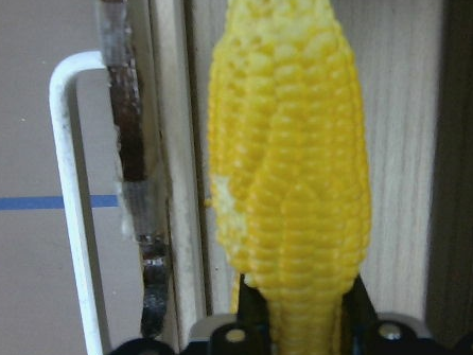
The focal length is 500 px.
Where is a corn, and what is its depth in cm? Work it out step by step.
Location: (288, 161)
Edges: (209, 140), (362, 128)
Size in the image = sqrt((362 - 209)^2 + (140 - 128)^2) = 153 px
True size ≈ 3.9 cm
Depth = focal length * true size / size in the image = 500 * 3.9 / 153 = 12.7 cm
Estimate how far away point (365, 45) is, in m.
0.247
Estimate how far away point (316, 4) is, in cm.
11.7
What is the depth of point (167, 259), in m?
0.217
